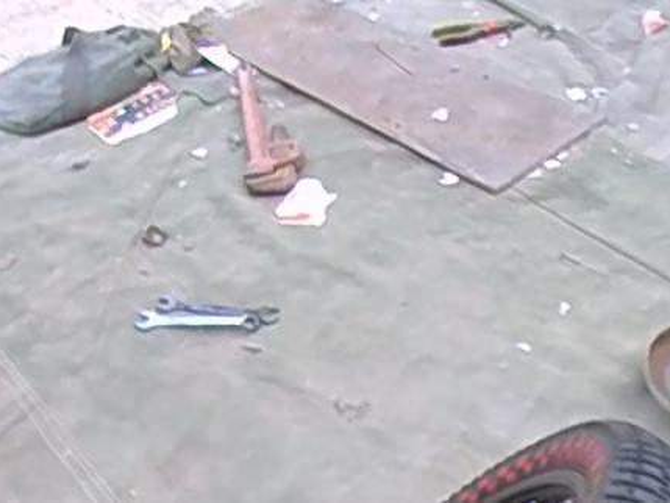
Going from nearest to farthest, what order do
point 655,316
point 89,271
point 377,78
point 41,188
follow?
point 655,316
point 89,271
point 41,188
point 377,78

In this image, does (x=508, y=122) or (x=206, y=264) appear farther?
(x=508, y=122)

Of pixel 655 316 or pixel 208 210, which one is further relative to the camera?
pixel 208 210

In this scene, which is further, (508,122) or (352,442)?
(508,122)

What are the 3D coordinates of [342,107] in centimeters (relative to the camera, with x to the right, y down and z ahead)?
(1.2, -22.3, 142.3)

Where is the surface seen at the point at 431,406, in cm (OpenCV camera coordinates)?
(10.6, 17.0, 100.8)

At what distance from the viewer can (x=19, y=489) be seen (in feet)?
3.19

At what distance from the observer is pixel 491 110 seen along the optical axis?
138.2cm

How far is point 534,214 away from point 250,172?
1.291 feet

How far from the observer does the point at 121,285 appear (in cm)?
117.9

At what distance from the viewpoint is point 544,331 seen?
3.514ft

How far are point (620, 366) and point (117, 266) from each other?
25.01 inches

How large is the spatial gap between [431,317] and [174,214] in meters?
0.39

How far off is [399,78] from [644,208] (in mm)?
447

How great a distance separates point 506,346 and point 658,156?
0.42 m

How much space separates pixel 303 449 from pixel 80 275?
41.1 centimetres

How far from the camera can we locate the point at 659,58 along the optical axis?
1.47 metres

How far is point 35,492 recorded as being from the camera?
962mm

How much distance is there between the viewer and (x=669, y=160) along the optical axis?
1284 mm

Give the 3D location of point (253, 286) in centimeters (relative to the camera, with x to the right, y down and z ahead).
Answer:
(-10.2, 4.4, 114.9)

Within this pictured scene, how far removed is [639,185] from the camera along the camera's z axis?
1.25 m

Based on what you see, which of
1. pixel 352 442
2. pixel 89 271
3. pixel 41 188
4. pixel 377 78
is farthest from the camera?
pixel 377 78

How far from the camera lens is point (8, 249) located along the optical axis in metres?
1.21
